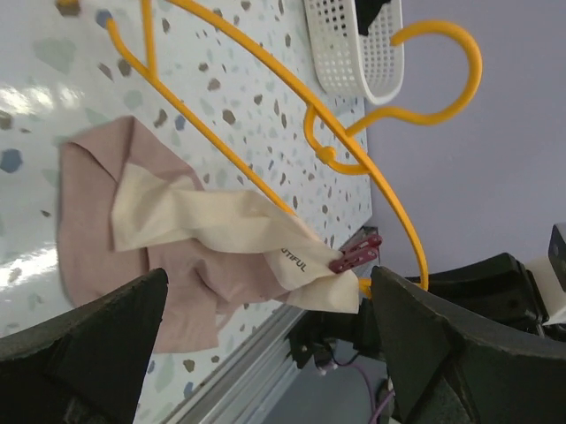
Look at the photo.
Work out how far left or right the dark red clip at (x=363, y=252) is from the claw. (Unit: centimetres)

Right 7 centimetres.

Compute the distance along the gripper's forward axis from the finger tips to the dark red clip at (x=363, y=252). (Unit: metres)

0.09 metres.

